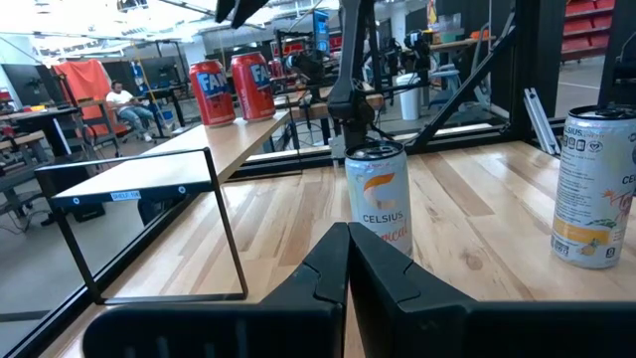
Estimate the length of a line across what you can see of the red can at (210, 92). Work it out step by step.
True span ≈ 6.3 cm
Edges: (196, 97), (229, 88)
Span in the image = √((229 − 196)² + (97 − 88)²) = 34 px
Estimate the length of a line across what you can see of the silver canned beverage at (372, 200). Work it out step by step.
True span ≈ 5.4 cm
Edges: (351, 203), (408, 197)
Span in the image = √((408 − 351)² + (203 − 197)²) = 57 px
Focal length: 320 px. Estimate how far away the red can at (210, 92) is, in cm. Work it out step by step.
Distance = focal length × true span ÷ span in the image = 320 × 6.3 ÷ 34 = 59.3 cm
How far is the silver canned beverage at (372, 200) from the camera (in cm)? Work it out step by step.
Distance = focal length × true span ÷ span in the image = 320 × 5.4 ÷ 57 = 30.3 cm
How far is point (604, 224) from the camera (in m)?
0.301
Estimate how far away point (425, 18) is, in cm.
391.2
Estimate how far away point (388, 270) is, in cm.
7.0
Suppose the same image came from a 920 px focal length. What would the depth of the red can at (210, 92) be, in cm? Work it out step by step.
Distance = focal length × true span ÷ span in the image = 920 × 6.3 ÷ 34 = 170.5 cm
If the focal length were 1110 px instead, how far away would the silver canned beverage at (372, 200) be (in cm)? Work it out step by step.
Distance = focal length × true span ÷ span in the image = 1110 × 5.4 ÷ 57 = 105.2 cm
